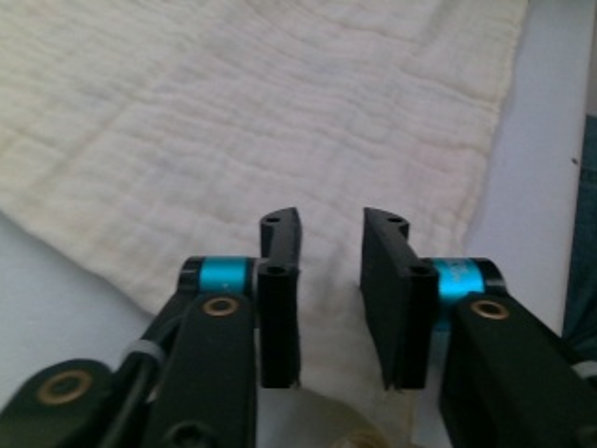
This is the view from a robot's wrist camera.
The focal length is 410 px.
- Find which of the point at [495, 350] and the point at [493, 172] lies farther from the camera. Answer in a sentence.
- Checking the point at [495, 350] against the point at [493, 172], the farther from the camera turns out to be the point at [493, 172].
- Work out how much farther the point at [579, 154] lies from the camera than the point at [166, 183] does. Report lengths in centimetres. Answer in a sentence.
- With the point at [166, 183] set to zero depth, the point at [579, 154] sits at 4 centimeters.
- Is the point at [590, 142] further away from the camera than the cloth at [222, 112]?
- yes
